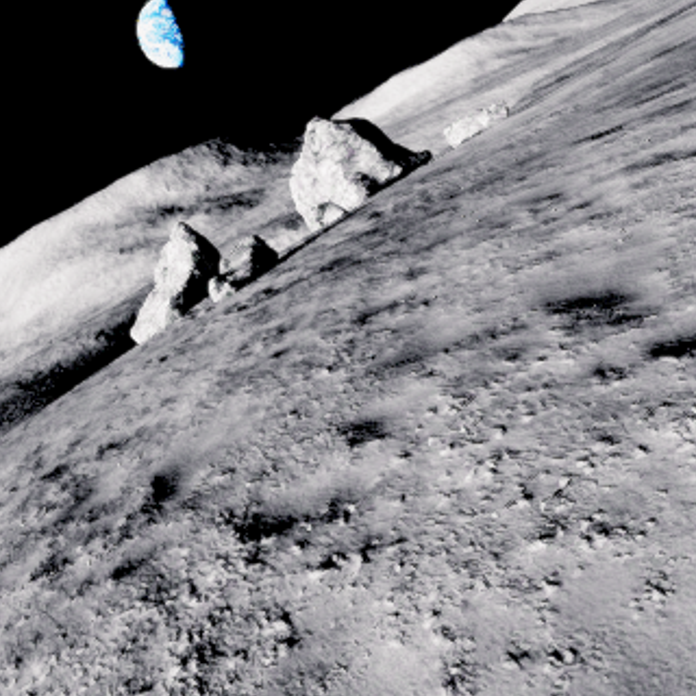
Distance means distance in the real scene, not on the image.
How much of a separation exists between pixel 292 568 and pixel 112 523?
3.11 m

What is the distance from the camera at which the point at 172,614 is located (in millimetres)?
4283

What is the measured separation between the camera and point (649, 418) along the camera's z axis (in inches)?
134

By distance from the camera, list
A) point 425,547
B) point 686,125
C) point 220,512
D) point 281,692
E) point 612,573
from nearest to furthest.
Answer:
point 612,573, point 281,692, point 425,547, point 220,512, point 686,125

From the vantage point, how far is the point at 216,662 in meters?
3.61

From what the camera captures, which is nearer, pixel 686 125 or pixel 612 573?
pixel 612 573

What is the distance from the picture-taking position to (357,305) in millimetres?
9128

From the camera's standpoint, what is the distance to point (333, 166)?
39664mm

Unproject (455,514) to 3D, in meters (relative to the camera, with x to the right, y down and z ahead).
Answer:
(0.57, 0.87, 3.60)

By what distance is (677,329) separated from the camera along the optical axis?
404 cm

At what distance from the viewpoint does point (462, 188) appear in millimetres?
13704

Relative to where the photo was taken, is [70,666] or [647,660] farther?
[70,666]

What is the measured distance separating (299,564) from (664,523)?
2.07m

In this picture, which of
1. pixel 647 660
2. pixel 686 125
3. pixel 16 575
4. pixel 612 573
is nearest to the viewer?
pixel 647 660

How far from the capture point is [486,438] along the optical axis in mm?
4108

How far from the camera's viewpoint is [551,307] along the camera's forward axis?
17.8 ft

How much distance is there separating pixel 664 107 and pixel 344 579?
9.21 meters

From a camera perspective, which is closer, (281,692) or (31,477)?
(281,692)

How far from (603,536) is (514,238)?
550cm

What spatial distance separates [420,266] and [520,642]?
690cm

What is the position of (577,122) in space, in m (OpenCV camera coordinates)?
(4.66, -4.54, 13.69)

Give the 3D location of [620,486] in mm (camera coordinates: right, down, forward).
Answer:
(1257, 632, 3092)

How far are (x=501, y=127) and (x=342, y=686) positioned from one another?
2469cm
